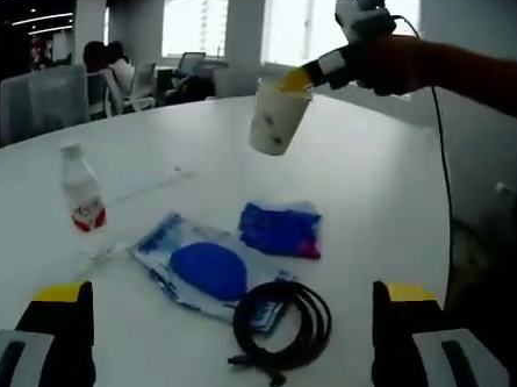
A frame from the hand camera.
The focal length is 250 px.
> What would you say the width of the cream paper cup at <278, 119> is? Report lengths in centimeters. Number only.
5.9
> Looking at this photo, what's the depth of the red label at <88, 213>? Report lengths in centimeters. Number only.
25.6
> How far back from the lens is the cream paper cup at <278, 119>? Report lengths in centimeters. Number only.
28.2
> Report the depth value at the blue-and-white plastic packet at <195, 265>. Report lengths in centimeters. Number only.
30.4
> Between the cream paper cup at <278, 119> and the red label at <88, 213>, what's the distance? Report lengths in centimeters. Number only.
25.7
